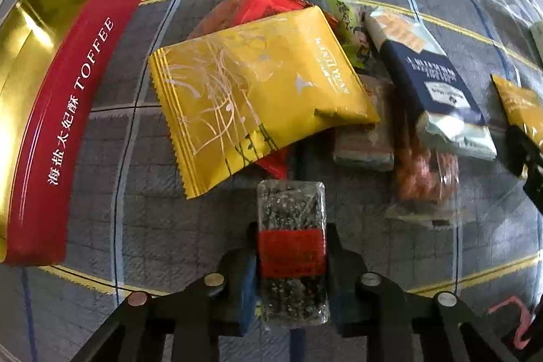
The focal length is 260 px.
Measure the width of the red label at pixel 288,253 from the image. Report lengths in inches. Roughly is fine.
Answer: Somewhere near 1 inch.
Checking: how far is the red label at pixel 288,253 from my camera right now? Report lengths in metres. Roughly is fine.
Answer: I'd say 0.09 metres.
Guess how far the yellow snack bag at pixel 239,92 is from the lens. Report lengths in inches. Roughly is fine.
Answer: The depth is 4 inches.
